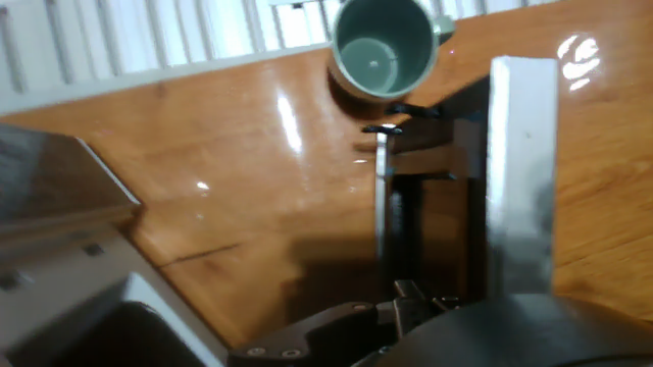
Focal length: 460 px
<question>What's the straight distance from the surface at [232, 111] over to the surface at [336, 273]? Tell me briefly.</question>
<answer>It comes to 18.9 cm.</answer>
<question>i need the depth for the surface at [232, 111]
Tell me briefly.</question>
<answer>Looks like 44.6 cm.</answer>
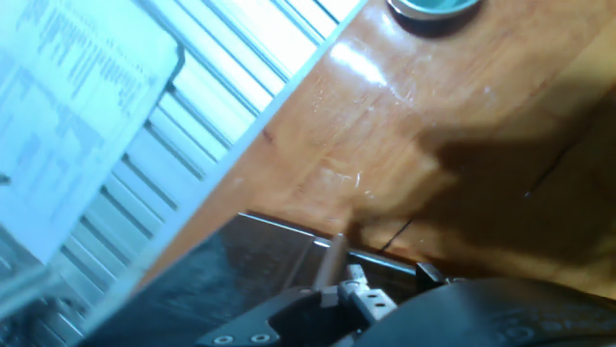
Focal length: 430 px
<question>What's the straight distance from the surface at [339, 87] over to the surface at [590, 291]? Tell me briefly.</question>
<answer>It comes to 29.8 cm.</answer>
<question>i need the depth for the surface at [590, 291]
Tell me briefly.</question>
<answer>Looks like 40.1 cm.</answer>
